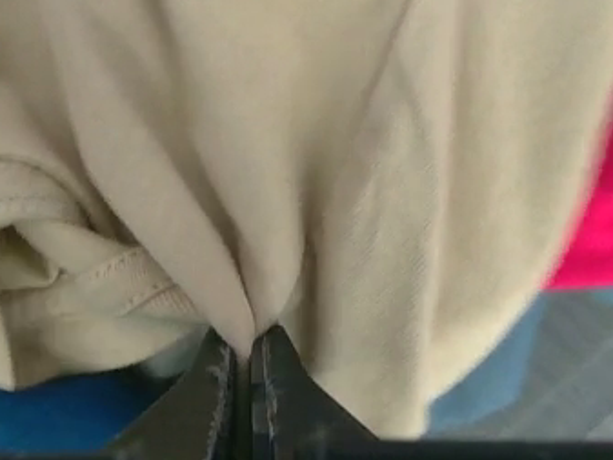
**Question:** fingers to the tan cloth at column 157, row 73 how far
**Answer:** 2.2 in

